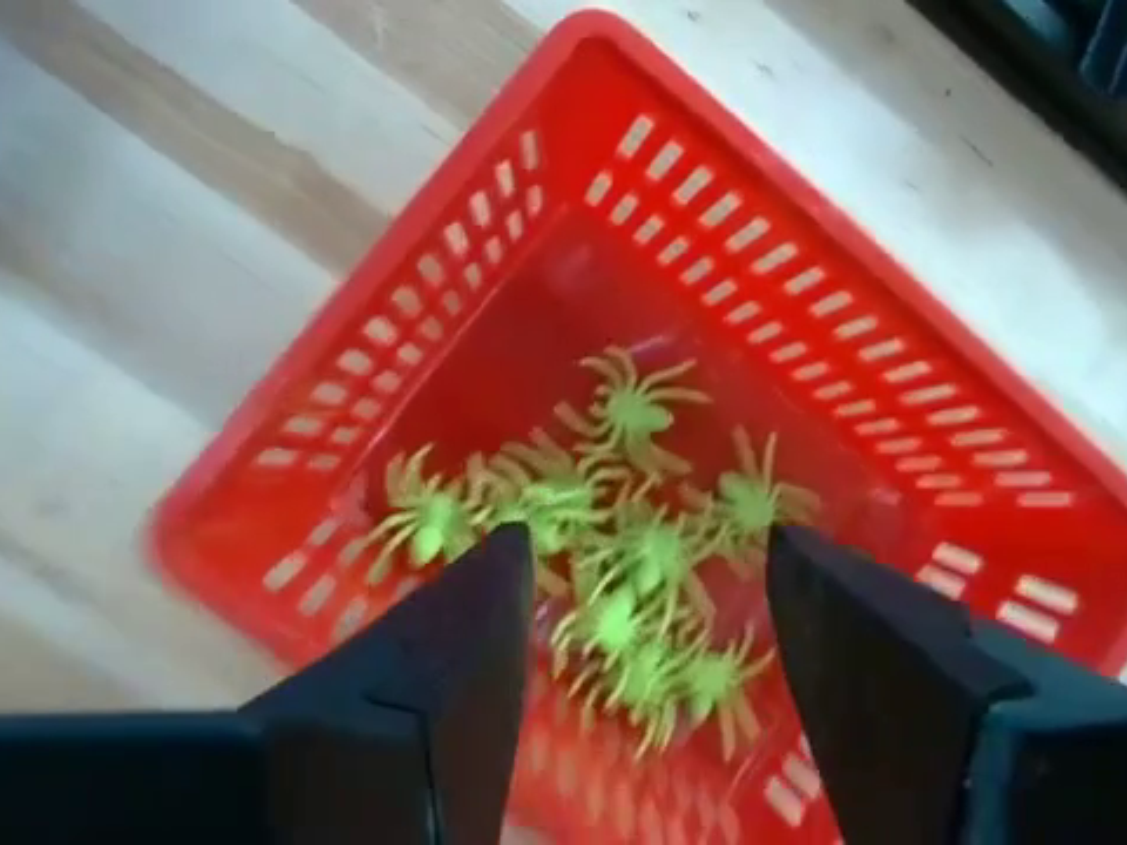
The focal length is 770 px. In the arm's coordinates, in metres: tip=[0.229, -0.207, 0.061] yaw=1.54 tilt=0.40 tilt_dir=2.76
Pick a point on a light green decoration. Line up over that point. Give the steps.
Light green decoration: pixel (750, 503)
Where the gripper would land: (594, 507)
Error right in the picture ≈ 0.038 m
Error up in the picture ≈ 0.000 m
Picture right, in the arm's axes = (cos(yaw), sin(yaw)) = (cos(1.54), sin(1.54)) = (0.031, 1.000)
Picture up, in the arm's axes = (-sin(yaw), cos(yaw)) = (-1.000, 0.031)
Move = error right × picture right + error up × picture up = 0.038 × (0.031, 1.000) + 0.000 × (-1.000, 0.031) = (0.001, 0.038) m
Goal = tip + move = (0.229, -0.207) + (0.001, 0.038) = (0.230, -0.169) m
Distance to move = √(0.001² + 0.038²) = 0.038 m
Lined up before the move (within 0.02 m)? 0.038 ≥ 0.02, so no
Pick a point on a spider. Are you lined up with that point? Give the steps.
Spider: pixel (437, 515)
Where the gripper would land: (594, 507)
Error right in the picture ≈ -0.036 m
Error up in the picture ≈ -0.001 m
Picture right, in the arm's axes = (cos(yaw), sin(yaw)) = (cos(1.54), sin(1.54)) = (0.031, 1.000)
Picture up, in the arm's axes = (-sin(yaw), cos(yaw)) = (-1.000, 0.031)
Move = error right × picture right + error up × picture up = -0.036 × (0.031, 1.000) + (-0.001) × (-1.000, 0.031) = (0.000, -0.036) m
Goal = tip + move = (0.229, -0.207) + (0.000, -0.036) = (0.229, -0.243) m
Distance to move = √(0.000² + (-0.036)²) = 0.036 m
Lined up (within 0.02 m)? 0.036 ≥ 0.02, so no
